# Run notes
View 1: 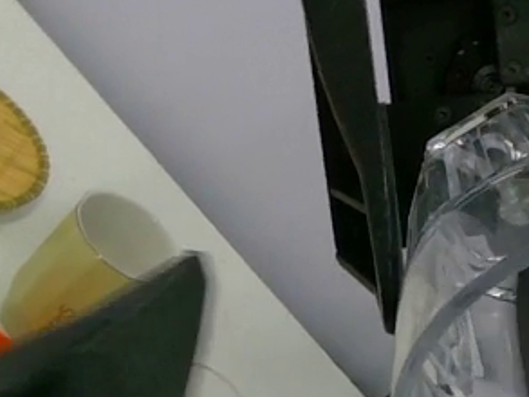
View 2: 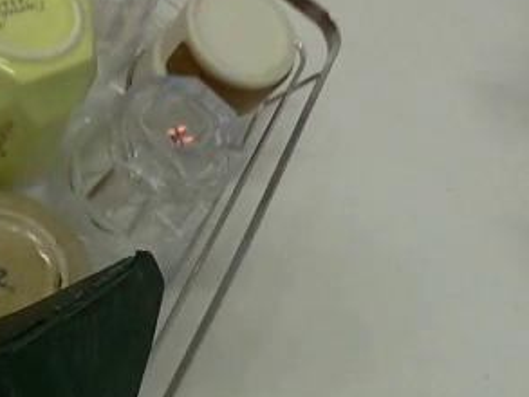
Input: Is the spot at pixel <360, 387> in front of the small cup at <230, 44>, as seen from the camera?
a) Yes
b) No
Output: b) No
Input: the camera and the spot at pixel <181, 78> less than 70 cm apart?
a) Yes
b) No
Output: a) Yes
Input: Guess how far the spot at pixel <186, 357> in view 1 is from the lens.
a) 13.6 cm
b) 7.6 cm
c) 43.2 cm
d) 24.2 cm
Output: a) 13.6 cm
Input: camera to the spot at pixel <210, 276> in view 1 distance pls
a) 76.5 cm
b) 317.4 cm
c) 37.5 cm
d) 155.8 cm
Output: a) 76.5 cm
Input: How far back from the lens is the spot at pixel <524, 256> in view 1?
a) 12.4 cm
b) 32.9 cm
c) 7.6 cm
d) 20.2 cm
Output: a) 12.4 cm
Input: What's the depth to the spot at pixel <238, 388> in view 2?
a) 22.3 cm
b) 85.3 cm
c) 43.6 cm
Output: c) 43.6 cm
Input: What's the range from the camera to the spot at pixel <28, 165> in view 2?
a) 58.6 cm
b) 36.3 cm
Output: b) 36.3 cm
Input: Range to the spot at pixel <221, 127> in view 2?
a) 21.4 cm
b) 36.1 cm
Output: b) 36.1 cm
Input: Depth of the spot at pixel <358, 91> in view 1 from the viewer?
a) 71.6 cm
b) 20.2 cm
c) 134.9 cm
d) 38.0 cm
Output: b) 20.2 cm
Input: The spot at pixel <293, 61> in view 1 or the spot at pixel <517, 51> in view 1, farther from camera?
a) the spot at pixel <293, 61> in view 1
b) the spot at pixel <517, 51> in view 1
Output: a) the spot at pixel <293, 61> in view 1
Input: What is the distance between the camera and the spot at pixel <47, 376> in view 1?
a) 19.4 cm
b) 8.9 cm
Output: b) 8.9 cm
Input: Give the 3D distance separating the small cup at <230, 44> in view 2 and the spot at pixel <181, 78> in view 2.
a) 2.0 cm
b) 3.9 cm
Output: b) 3.9 cm
